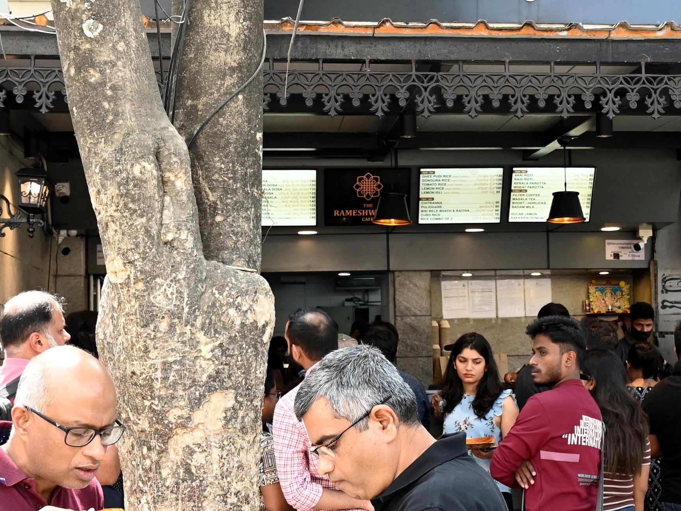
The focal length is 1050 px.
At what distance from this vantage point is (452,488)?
234cm

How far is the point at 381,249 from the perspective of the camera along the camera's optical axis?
35.4ft

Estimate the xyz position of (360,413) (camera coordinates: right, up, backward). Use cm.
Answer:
(5, -36, -242)

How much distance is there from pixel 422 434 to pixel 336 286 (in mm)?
8717

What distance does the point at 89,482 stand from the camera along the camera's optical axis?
251cm

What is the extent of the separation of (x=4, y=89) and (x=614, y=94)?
382 centimetres

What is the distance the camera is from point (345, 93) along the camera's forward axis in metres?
6.49

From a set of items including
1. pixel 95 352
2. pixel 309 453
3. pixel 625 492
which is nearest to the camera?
pixel 309 453

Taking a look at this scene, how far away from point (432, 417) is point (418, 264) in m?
3.97

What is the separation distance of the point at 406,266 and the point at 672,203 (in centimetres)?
279

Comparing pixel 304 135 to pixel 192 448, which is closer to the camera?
pixel 192 448

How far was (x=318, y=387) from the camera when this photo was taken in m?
2.45

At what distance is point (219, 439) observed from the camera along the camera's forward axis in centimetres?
260

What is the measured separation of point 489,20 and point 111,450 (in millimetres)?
4442

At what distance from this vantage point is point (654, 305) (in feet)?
36.3

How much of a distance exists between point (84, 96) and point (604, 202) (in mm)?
8549

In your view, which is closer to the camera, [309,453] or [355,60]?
[309,453]

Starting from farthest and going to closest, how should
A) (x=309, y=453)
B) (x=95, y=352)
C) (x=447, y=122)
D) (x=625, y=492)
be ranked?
1. (x=447, y=122)
2. (x=95, y=352)
3. (x=625, y=492)
4. (x=309, y=453)

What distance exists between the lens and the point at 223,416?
2594mm

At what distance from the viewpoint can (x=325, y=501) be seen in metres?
4.38

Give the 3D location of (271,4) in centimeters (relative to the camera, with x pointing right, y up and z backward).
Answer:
(-45, 164, -688)

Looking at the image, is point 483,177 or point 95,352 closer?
point 95,352

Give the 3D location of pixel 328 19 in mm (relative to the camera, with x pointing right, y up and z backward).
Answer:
(-77, 1532, -6844)
